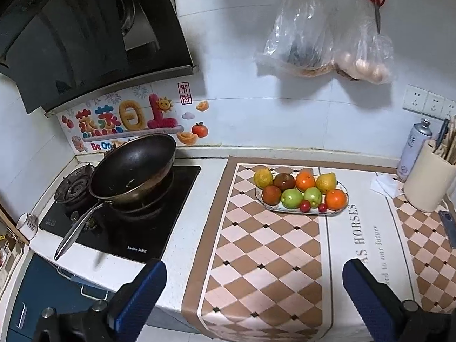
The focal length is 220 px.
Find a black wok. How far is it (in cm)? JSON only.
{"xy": [133, 168], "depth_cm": 67.5}
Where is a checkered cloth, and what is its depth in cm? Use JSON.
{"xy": [264, 284], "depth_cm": 45.6}
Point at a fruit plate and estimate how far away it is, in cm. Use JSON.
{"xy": [280, 208], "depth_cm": 59.6}
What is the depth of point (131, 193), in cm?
48.8
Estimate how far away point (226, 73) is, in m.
0.58
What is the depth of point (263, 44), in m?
0.50
